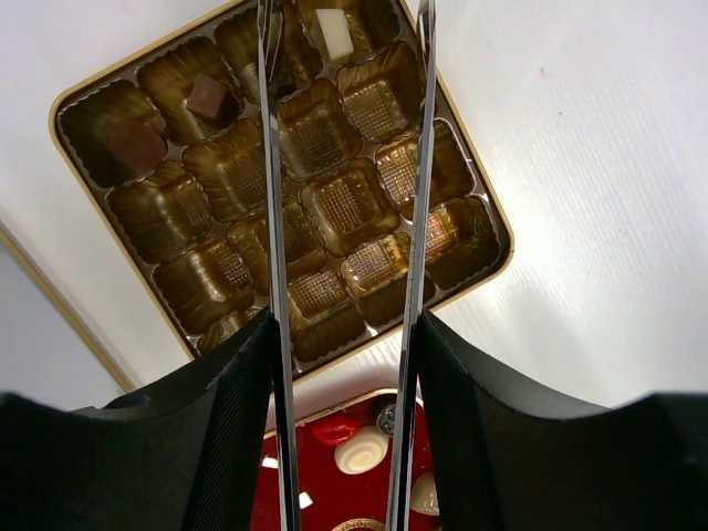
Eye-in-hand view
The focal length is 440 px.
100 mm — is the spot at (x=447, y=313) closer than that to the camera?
No
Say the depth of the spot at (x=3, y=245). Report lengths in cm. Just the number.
26.1
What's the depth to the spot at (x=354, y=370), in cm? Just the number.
29.1
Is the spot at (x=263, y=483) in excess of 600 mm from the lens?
No
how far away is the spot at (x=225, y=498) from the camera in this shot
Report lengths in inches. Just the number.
3.1
